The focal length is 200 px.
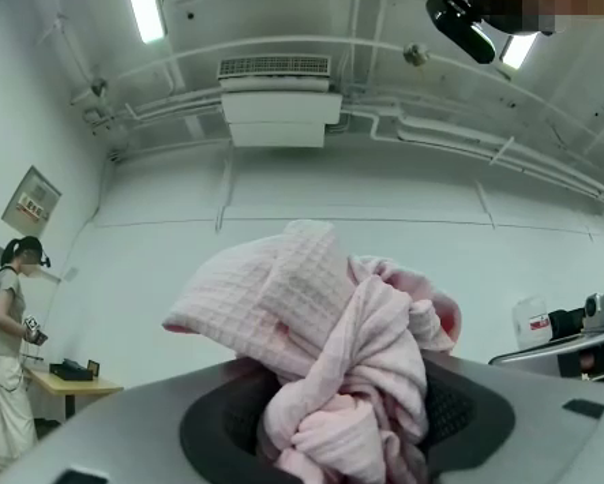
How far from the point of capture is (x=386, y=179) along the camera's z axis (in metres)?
2.014

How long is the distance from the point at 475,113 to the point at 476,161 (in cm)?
81.7

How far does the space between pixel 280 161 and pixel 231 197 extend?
25.68 inches

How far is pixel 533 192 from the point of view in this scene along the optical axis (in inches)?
71.99

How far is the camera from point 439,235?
1.634 metres

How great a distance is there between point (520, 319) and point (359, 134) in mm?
2671

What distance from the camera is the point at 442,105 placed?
1635 mm

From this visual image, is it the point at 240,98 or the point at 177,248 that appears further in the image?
the point at 177,248

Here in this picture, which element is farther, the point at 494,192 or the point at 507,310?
the point at 494,192

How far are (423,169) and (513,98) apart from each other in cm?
204.8

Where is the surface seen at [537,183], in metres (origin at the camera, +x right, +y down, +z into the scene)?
(3.678, -1.019, 1.913)

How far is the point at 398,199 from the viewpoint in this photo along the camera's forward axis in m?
1.874

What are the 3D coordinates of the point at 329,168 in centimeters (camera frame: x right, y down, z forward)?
(27.2, -78.9, 212.8)

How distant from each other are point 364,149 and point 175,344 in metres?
2.653

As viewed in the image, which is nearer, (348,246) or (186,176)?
(348,246)

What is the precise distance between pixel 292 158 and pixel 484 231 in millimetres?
2231

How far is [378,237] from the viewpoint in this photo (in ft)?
5.470

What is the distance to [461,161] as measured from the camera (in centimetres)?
212.5

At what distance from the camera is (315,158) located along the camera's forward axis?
2214 millimetres

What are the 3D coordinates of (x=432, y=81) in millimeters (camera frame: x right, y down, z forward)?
(1463, -1998, 1801)

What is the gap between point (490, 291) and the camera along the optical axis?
4.360 feet
